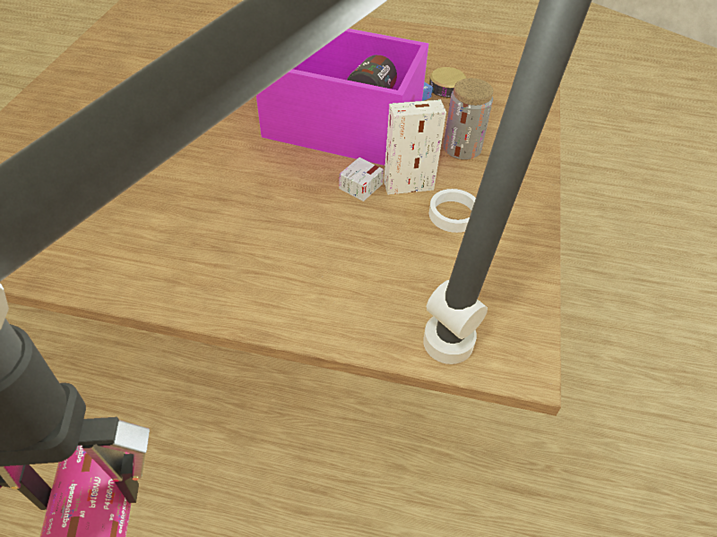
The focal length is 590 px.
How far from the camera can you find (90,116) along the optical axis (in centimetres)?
30.2

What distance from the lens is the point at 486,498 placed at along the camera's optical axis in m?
1.470

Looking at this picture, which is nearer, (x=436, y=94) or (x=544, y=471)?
(x=436, y=94)

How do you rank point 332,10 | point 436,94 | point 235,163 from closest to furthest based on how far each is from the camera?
1. point 332,10
2. point 235,163
3. point 436,94

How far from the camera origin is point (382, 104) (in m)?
1.103

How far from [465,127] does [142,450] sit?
912 mm

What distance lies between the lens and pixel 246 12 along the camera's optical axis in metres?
0.326

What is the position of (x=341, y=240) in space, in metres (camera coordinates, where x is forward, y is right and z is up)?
(1.068, -0.032, 0.051)

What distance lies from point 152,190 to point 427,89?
0.648 metres

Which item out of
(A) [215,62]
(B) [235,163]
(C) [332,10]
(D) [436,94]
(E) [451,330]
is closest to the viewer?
(A) [215,62]

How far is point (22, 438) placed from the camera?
0.372 m

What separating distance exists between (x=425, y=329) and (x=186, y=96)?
651 mm

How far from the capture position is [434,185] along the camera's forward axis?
1153 mm

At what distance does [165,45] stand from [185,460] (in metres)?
1.066

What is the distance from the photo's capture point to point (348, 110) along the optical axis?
1.138m

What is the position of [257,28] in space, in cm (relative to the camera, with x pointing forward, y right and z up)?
(32.4, -5.5, 13.2)

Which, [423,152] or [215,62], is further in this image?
[423,152]

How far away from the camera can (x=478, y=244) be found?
0.740 meters

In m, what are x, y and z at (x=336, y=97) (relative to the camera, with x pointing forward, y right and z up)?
(1.124, -0.042, 0.328)

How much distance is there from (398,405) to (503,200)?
3.446 ft

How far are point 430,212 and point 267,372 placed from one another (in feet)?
2.679

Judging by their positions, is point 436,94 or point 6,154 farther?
point 436,94

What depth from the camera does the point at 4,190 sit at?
28.7 centimetres
